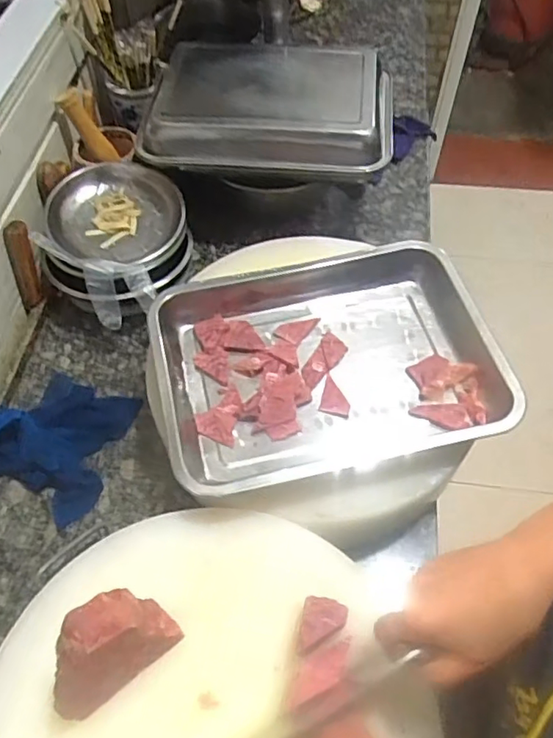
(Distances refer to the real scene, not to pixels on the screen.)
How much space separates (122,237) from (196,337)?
0.738 ft

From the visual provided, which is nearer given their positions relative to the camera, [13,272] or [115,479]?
[115,479]

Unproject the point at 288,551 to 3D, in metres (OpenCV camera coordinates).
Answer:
(0.011, 0.168, 0.535)

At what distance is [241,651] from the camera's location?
48.7 centimetres

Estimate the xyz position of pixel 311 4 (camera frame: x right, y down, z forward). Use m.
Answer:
(0.072, -0.766, 1.252)

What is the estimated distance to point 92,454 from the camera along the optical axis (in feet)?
2.267

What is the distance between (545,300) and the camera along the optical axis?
1915mm

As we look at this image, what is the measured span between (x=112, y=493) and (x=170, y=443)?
0.156m

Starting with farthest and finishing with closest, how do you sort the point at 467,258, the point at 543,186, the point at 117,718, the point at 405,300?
the point at 543,186, the point at 467,258, the point at 405,300, the point at 117,718

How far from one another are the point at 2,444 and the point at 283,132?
1.719ft

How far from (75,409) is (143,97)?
50.4 centimetres

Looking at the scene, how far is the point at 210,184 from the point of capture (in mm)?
888

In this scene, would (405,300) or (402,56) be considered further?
(402,56)

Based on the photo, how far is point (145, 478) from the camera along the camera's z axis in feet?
2.222

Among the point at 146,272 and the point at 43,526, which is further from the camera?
the point at 146,272

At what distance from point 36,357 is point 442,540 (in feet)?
3.733

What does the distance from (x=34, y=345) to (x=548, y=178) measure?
7.129ft

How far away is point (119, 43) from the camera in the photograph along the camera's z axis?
0.805m

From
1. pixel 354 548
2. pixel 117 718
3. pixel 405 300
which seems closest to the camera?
pixel 117 718

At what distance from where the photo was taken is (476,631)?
37.3 centimetres

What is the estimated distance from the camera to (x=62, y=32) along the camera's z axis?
0.832 m

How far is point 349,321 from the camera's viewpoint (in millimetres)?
678

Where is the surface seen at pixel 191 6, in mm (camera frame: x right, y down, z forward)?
(-158, -669, 1094)
